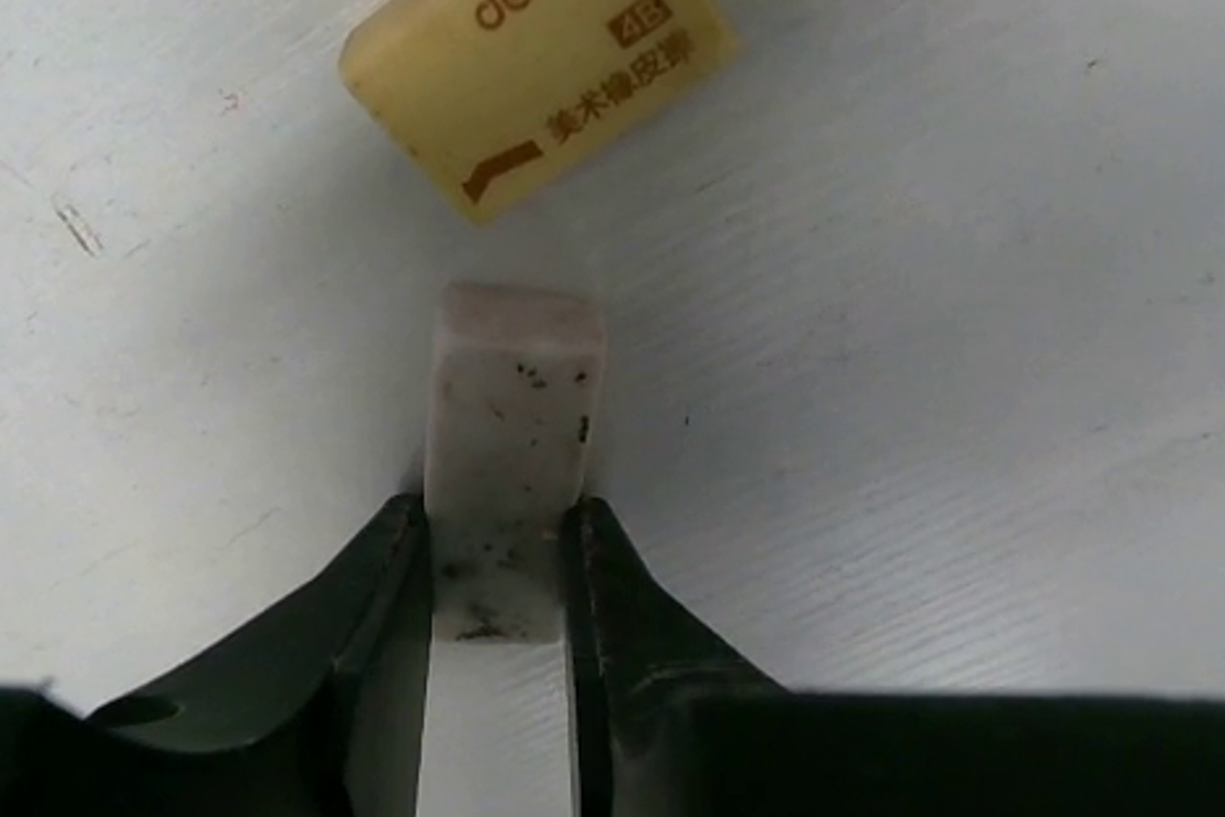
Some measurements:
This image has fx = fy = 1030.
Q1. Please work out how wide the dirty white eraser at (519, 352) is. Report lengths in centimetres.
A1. About 2.0 cm.

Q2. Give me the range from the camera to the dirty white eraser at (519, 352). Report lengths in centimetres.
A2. 12.3 cm, roughly.

